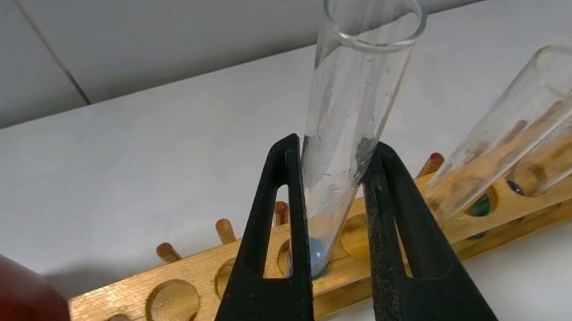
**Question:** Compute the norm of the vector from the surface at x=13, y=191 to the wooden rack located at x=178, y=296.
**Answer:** It comes to 0.20 metres.

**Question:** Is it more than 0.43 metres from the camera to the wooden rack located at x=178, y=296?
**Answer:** no

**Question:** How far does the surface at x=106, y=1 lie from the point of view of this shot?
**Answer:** I'd say 0.28 metres.

